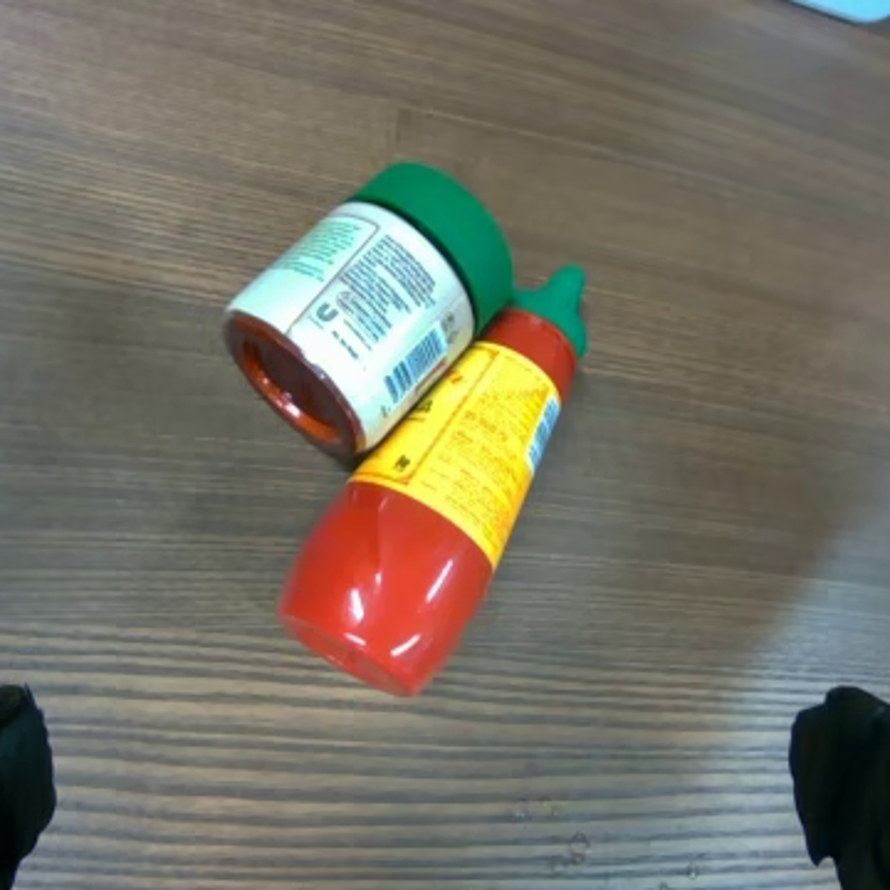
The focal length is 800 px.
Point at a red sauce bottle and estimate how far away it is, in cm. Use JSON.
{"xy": [401, 552], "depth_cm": 24.5}
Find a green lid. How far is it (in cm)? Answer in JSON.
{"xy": [414, 189], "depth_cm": 26.5}
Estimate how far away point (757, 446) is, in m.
0.374
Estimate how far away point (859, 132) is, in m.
0.432
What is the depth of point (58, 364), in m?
0.275
